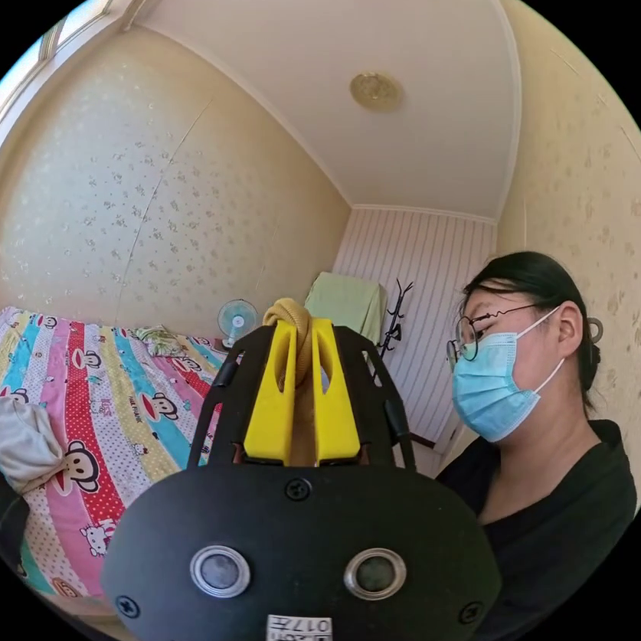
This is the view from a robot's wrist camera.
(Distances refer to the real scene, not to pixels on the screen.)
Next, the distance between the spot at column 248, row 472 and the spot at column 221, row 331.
Around 224 centimetres, point to point.
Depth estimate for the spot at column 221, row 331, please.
Its depth is about 206 centimetres.
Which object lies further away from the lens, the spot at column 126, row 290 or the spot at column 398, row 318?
The spot at column 398, row 318 is the more distant one.
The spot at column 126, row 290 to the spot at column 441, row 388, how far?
340 centimetres or so.
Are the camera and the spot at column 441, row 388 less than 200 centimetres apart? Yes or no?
no
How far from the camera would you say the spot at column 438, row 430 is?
I'd estimate 237 centimetres.
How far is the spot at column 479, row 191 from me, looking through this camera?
Close to 188 centimetres.
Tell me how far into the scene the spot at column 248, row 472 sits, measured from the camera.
It's roughly 5 centimetres from the lens.
